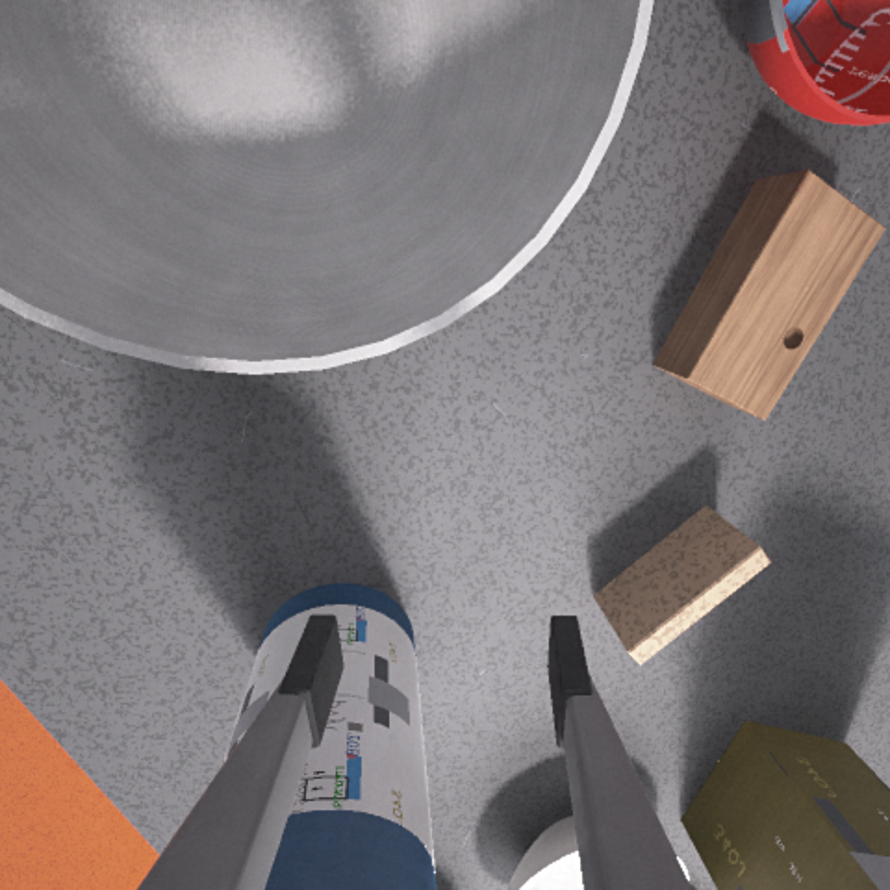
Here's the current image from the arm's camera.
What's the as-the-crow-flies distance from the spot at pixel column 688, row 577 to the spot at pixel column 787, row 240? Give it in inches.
5.1 inches
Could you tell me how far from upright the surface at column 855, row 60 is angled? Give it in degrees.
43°
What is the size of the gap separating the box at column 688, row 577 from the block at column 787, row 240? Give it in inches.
1.9 inches
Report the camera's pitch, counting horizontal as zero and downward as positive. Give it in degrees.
70°
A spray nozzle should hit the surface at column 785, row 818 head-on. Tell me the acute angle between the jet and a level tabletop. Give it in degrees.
0°
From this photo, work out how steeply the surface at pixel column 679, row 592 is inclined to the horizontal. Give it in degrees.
90°
